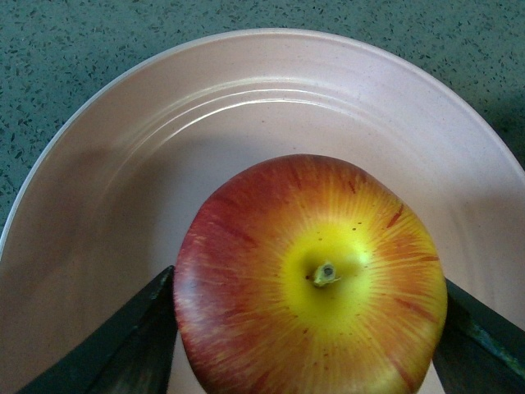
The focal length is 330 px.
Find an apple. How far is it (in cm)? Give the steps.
Location: (310, 289)
Edge pixels: (175, 274), (442, 274)
Size in the image = 442 − 175 = 267 px
Actual size ≈ 6.2 cm
Depth = focal length × actual size / size in the image = 330 × 6.2 / 267 = 7.7 cm
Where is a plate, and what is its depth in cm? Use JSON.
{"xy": [108, 201], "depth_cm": 12.6}
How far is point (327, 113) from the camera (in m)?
0.150
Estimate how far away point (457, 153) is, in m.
0.138
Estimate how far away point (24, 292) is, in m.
0.103
